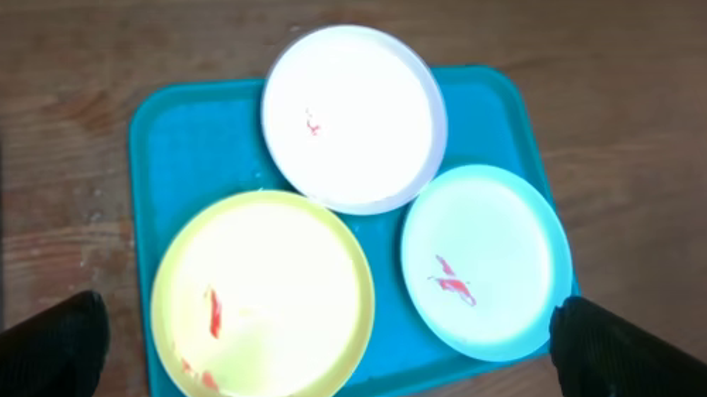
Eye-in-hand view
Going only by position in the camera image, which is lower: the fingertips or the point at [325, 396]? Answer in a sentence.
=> In the camera image, the point at [325, 396] appears lower than the fingertips.
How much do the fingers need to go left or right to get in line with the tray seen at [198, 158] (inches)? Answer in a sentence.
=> Measured left/right from the fingertips, the tray seen at [198, 158] sits 4.7 in left.
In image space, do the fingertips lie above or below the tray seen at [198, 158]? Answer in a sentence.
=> The fingertips appear below the tray seen at [198, 158] in the shot.
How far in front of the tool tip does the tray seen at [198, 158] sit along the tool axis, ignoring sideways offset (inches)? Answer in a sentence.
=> Looking down the gripper's axis, the fingertips are behind the tray seen at [198, 158] by 11.9 in.
